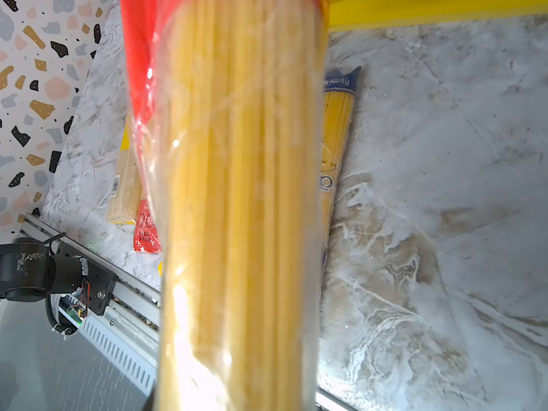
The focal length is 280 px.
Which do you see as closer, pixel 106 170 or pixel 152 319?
pixel 152 319

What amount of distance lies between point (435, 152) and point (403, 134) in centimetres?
3.5

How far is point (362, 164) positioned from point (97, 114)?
0.581 m

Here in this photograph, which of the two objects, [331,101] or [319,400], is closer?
[319,400]

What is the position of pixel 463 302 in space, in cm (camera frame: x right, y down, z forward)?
(16.4, 8.1, 28.3)

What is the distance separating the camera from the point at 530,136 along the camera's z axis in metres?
0.294

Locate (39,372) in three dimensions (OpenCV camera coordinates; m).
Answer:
(-0.461, 0.310, 0.473)

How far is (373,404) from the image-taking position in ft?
0.944

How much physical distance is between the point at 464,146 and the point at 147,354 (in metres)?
0.459

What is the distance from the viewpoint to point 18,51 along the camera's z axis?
0.550 metres

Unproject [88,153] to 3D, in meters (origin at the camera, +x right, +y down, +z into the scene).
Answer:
(-0.421, -0.111, 0.564)

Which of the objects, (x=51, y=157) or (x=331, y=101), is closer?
(x=331, y=101)

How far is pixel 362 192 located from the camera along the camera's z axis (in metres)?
0.335

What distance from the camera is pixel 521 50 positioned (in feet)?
1.021

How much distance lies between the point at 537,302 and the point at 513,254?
0.120 ft

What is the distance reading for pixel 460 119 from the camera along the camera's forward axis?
12.43 inches

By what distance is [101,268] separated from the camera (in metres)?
0.458

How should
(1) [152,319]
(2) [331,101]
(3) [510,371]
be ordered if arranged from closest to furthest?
(3) [510,371] → (2) [331,101] → (1) [152,319]

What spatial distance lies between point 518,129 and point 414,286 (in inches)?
6.40

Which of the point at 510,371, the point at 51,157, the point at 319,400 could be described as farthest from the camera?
the point at 51,157

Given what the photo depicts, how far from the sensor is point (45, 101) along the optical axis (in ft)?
2.017

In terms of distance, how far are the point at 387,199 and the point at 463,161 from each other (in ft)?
0.236

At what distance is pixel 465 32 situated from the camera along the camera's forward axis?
0.332m
